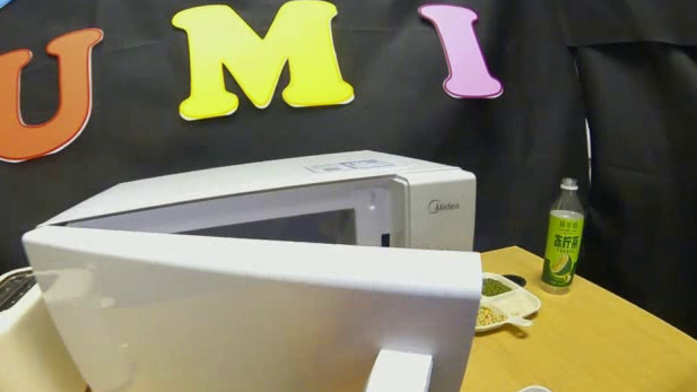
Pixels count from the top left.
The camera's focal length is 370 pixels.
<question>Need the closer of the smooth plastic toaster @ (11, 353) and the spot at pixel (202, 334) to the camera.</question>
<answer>The spot at pixel (202, 334) sits closer.</answer>
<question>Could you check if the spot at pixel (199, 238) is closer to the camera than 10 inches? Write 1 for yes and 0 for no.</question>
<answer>1</answer>
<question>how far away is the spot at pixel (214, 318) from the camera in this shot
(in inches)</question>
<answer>I'd say 5.8 inches.</answer>
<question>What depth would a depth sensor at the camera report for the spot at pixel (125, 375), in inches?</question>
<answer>Roughly 7.7 inches.</answer>
